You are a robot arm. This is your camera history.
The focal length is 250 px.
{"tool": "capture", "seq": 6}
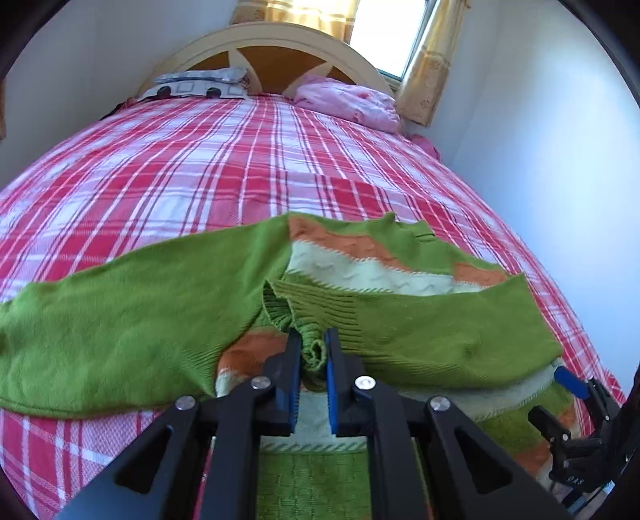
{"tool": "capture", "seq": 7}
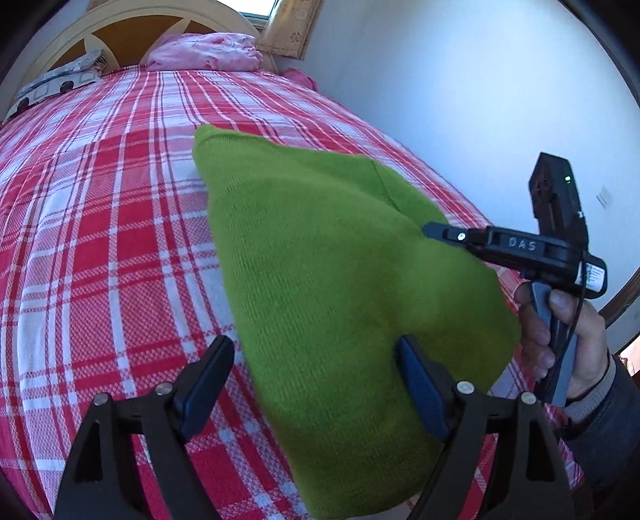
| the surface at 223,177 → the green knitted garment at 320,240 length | 8.8 cm. |
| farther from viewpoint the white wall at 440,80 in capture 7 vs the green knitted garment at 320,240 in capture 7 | The white wall. |
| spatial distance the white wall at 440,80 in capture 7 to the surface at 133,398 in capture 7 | 168.0 cm. |
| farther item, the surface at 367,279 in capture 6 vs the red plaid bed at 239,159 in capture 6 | The red plaid bed at 239,159 in capture 6. |
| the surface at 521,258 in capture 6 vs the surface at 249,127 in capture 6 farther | The surface at 249,127 in capture 6. |
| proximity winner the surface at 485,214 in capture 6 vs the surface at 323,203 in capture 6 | The surface at 323,203 in capture 6. |
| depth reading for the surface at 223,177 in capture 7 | 15.9 cm. |
